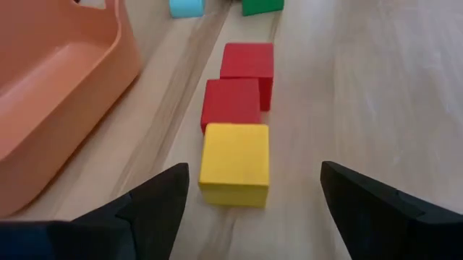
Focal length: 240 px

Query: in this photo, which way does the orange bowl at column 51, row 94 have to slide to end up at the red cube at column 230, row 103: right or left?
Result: right
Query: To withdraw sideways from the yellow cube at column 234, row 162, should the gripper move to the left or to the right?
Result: right
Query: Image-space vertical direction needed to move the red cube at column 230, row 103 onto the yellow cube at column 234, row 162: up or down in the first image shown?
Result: down
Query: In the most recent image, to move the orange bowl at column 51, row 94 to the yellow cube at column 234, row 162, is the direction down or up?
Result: down
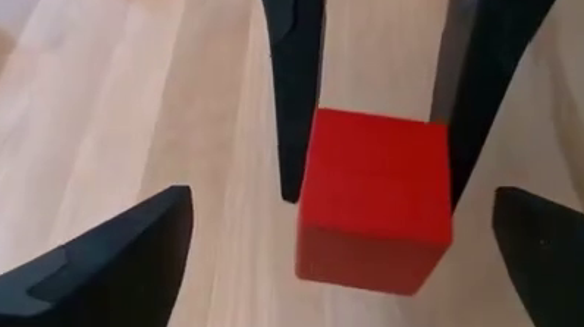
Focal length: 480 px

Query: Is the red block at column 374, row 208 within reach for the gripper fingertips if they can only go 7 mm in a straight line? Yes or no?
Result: no
